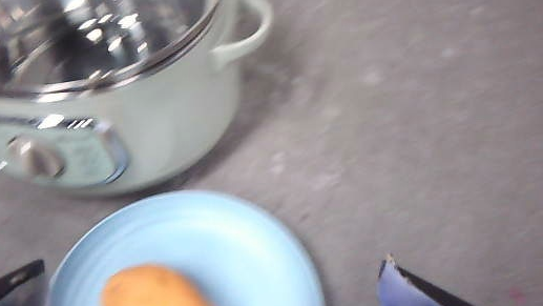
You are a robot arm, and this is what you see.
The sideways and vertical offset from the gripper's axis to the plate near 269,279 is 1.7 in to the right and 5.1 in down.
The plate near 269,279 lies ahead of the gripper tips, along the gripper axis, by 7.7 in.
